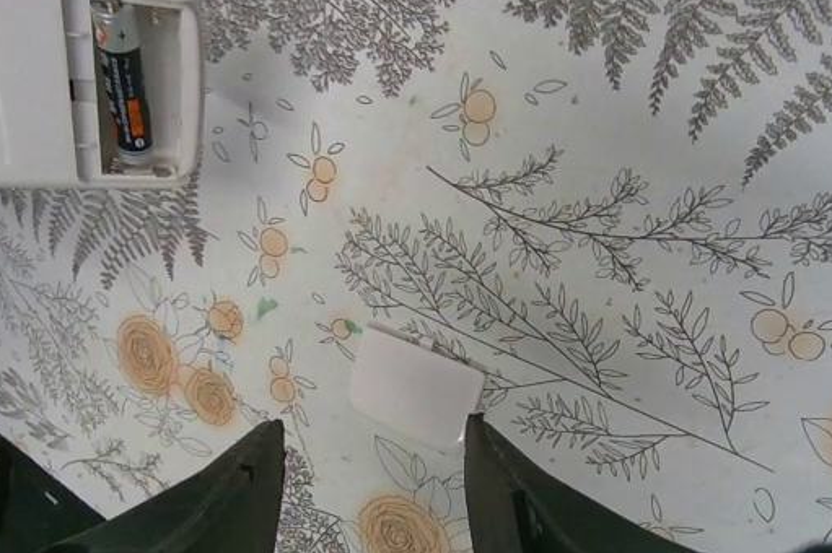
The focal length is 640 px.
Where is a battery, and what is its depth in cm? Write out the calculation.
Location: (116, 36)
Edges: (104, 85), (144, 78)
Size in the image = √((144 - 104)² + (85 - 78)²) = 41 px
Real size ≈ 1.0 cm
Depth = focal length · real size / size in the image = 640 · 1.0 / 41 = 15.6 cm
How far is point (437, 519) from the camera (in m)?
0.247
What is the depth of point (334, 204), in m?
0.231
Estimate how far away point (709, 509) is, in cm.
19.6
